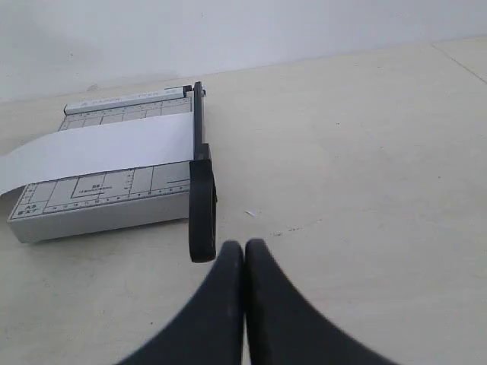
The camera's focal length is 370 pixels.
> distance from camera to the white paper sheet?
Estimated at 43.4 centimeters.
